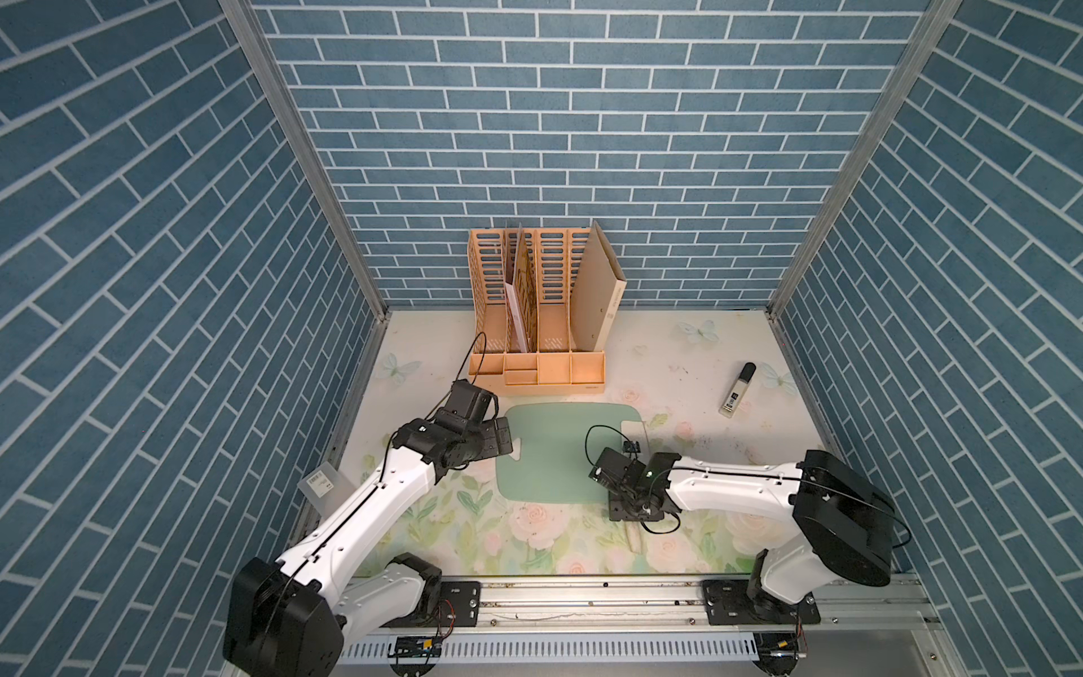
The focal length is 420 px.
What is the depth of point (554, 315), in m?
1.210
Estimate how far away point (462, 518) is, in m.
0.853
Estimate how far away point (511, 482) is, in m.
0.895
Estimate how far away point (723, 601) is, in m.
0.751
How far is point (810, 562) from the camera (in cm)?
52.7
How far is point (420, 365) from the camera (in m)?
1.099
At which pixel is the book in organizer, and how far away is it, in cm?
(520, 294), 91.1 cm
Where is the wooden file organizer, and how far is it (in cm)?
(522, 310), 95.2 cm
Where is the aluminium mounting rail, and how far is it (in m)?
(650, 625), 0.742 m
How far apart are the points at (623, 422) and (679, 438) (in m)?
0.134
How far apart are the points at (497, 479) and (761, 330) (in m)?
0.847
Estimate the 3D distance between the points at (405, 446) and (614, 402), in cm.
59.1
